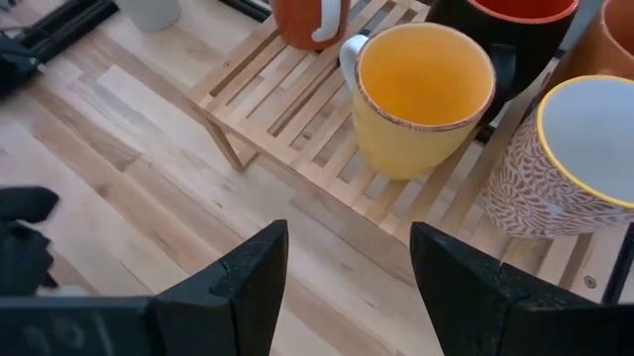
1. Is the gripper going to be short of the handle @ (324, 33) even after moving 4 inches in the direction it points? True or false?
true
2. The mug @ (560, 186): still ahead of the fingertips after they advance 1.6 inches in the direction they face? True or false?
true
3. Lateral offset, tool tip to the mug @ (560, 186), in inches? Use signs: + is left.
-4.8
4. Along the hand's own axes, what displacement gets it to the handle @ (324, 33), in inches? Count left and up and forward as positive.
(0.3, 3.1, 9.0)
